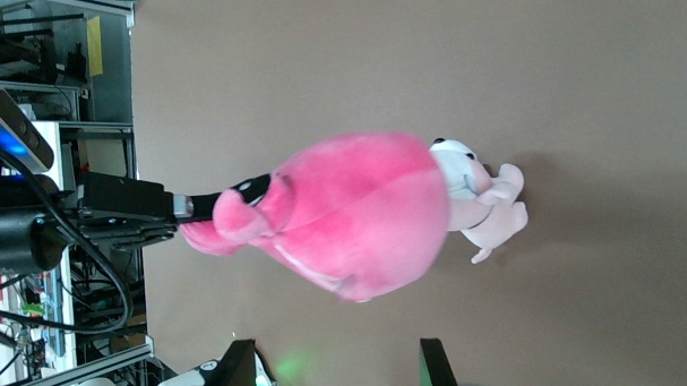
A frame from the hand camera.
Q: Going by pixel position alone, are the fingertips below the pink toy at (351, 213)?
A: Yes.
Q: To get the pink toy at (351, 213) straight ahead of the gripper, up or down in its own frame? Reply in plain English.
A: In the tool frame, the vertical direction toward the pink toy at (351, 213) is up.
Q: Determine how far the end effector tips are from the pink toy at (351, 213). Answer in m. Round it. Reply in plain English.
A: The separation between the fingertips and the pink toy at (351, 213) measures 0.08 meters.
